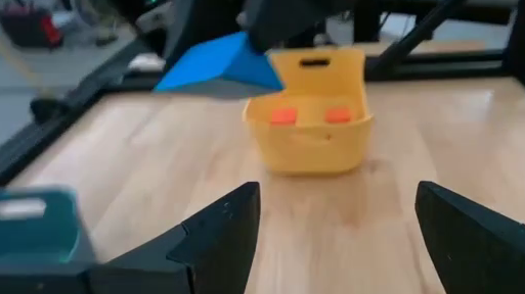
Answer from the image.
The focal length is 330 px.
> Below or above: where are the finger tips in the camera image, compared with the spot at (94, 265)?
above
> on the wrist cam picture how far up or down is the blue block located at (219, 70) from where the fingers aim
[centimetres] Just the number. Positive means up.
4.1
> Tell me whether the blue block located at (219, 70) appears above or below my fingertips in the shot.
above
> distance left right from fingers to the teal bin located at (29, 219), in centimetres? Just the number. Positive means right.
-26.1
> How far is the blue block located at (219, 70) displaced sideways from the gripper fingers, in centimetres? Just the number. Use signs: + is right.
-3.9
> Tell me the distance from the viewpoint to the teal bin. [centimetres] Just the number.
29.4
